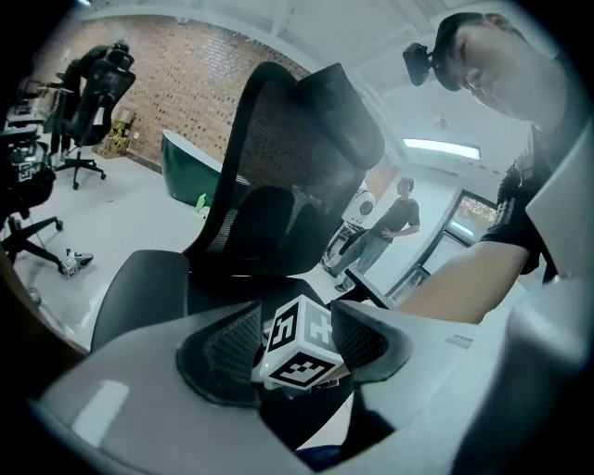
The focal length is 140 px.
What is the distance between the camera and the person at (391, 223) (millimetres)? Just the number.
1626

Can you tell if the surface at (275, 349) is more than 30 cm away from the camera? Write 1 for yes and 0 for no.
0

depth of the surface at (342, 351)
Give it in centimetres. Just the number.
7.6

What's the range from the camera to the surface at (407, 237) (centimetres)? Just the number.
209.9

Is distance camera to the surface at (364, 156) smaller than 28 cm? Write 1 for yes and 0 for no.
0

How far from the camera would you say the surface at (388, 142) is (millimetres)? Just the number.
2157

